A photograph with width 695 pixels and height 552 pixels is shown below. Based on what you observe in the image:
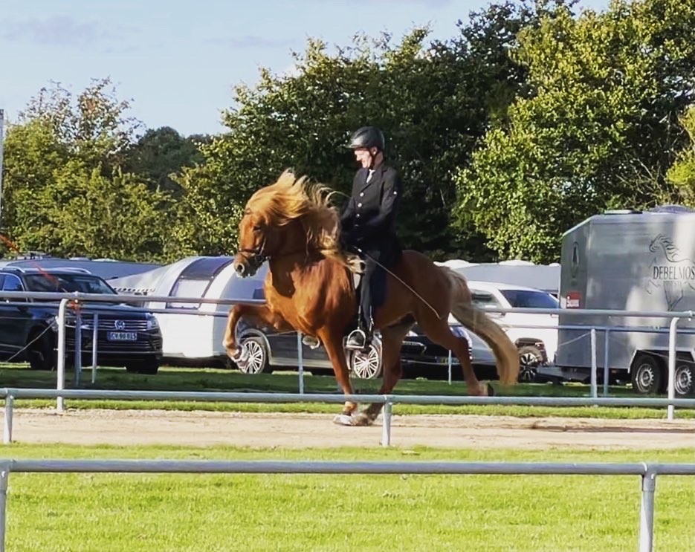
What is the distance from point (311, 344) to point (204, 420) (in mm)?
1331

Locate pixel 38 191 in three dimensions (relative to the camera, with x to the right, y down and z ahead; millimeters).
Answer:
(-13098, -3589, 68062)

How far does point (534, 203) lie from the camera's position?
163 feet

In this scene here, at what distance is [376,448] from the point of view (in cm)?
1341

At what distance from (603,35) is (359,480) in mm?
40025

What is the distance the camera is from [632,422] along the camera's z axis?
18.0 m

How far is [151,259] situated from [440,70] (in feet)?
43.8

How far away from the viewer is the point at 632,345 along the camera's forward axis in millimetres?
25547

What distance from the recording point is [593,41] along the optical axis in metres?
49.5

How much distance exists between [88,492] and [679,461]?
17.3 ft

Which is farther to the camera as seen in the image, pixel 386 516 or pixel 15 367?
pixel 15 367

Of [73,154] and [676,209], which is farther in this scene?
[73,154]

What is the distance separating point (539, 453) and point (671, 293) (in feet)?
46.9

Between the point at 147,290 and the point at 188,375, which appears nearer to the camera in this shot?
the point at 188,375

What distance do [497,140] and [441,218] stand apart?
7153 millimetres

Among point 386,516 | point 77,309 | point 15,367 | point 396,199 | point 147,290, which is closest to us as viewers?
point 386,516

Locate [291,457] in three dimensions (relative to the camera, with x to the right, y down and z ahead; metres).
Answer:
(-0.43, 1.38, 12.25)

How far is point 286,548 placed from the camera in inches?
322

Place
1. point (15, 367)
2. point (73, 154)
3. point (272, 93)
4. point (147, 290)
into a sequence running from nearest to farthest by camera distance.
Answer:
1. point (15, 367)
2. point (147, 290)
3. point (272, 93)
4. point (73, 154)

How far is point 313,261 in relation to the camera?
15805 millimetres

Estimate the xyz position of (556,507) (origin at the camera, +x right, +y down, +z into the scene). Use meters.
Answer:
(1.30, 1.44, 9.98)

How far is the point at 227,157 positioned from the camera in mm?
57750

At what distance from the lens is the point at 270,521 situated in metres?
9.05
